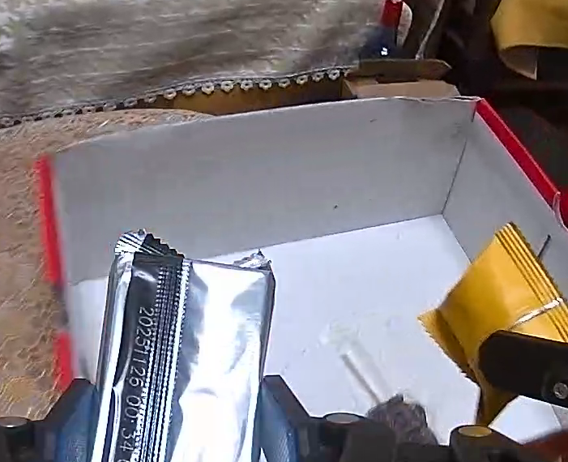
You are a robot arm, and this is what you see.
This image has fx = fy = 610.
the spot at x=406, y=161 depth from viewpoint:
15.6 inches.
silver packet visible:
Yes.
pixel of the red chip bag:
Red chip bag not found.
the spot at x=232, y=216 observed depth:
15.0 inches.
